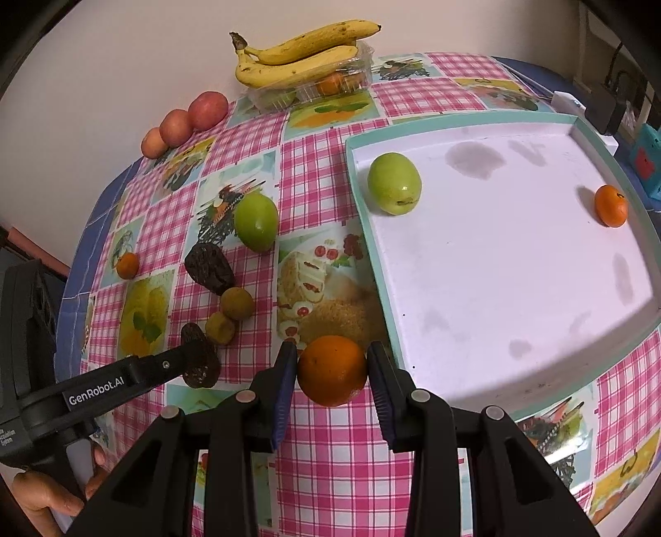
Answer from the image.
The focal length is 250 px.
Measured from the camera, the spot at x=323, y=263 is 192 millimeters away.
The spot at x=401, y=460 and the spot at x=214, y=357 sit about 153 millimeters from each other.
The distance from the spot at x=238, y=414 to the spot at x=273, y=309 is 125 millimeters.
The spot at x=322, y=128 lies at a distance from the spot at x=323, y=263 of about 167 millimeters.
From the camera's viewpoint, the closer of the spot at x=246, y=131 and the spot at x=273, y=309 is the spot at x=273, y=309.
